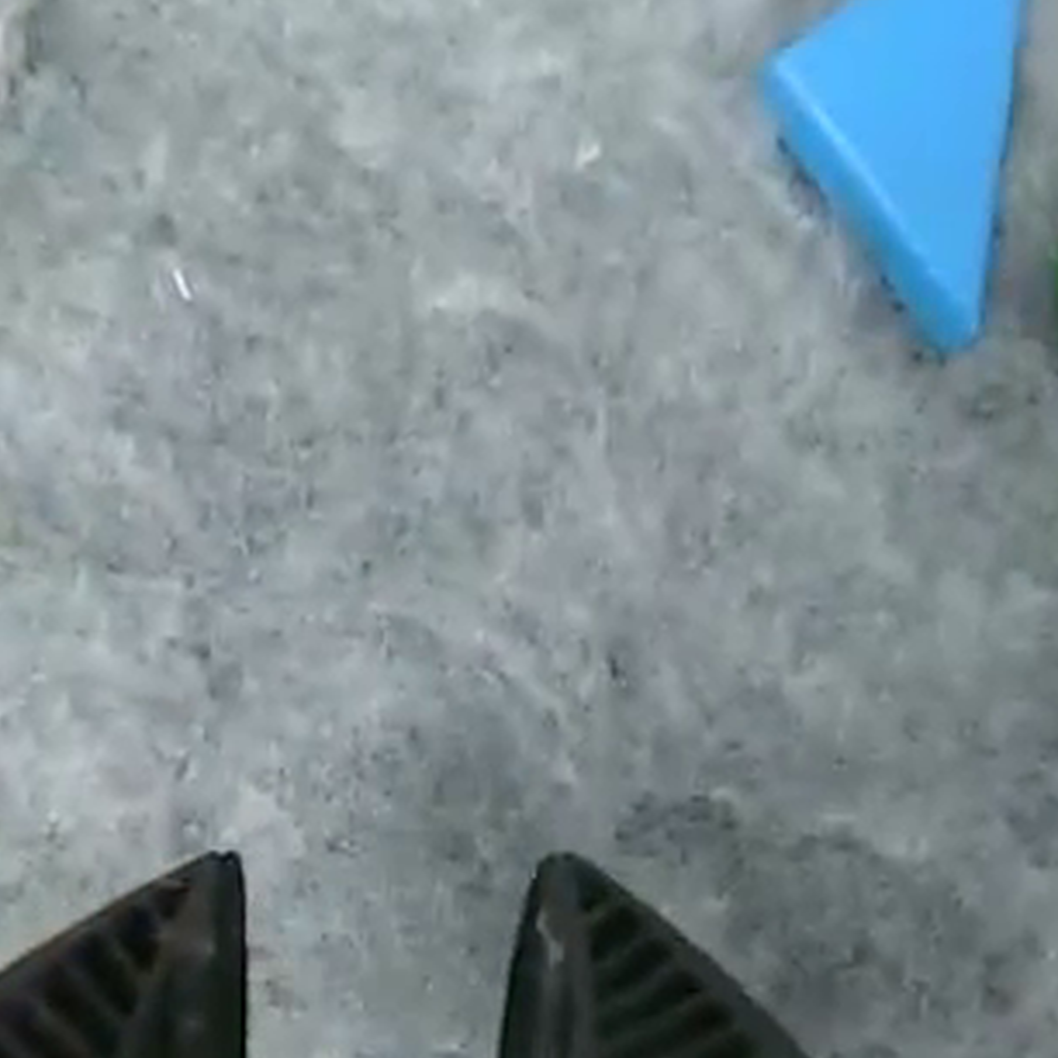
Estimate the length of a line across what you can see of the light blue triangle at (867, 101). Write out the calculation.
Actual span ≈ 2.4 cm
Endpoints: (763, 88), (1010, 120)
Span in pixels = √((1010 − 763)² + (120 − 88)²) = 249 px
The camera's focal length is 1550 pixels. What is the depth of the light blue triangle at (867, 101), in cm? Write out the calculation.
Depth = focal length × actual span / span in pixels = 1550 × 2.4 / 249 = 14.9 cm
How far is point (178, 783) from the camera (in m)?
0.158
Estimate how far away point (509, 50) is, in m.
0.159
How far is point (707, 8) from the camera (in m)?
0.161
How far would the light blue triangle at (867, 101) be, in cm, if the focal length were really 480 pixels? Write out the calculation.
Depth = focal length × actual span / span in pixels = 480 × 2.4 / 249 = 4.6 cm
